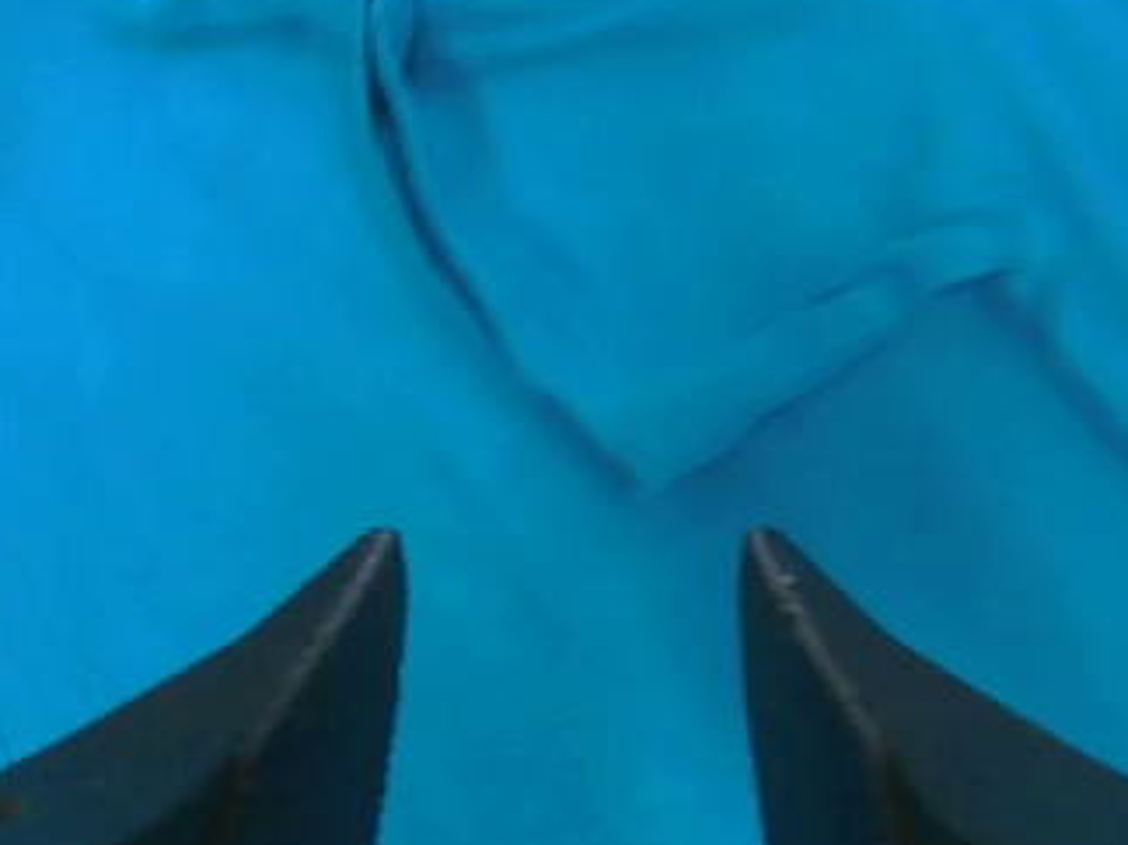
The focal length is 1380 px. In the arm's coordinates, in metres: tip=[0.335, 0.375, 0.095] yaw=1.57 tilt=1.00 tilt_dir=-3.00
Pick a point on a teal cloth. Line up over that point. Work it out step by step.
Teal cloth: at (574, 54)
Spot straight below the gripper: (674, 553)
Error right in the picture ≈ -0.016 m
Error up in the picture ≈ 0.083 m
Picture right, in the arm's axes = (cos(yaw), sin(yaw)) = (cos(1.57), sin(1.57)) = (0.001, 1.000)
Picture up, in the arm's axes = (-sin(yaw), cos(yaw)) = (-1.000, 0.001)
Move = error right * picture right + error up * picture up = -0.016 * (0.001, 1.000) + 0.083 * (-1.000, 0.001) = (-0.083, -0.016) m
Goal = tip + move = (0.335, 0.375) + (-0.083, -0.016) = (0.252, 0.359) m
Distance to move = sqrt((-0.083)^2 + (-0.016)^2) = 0.085 m
Lined up before moving (within 0.02 m)? 0.085 >= 0.02, so no
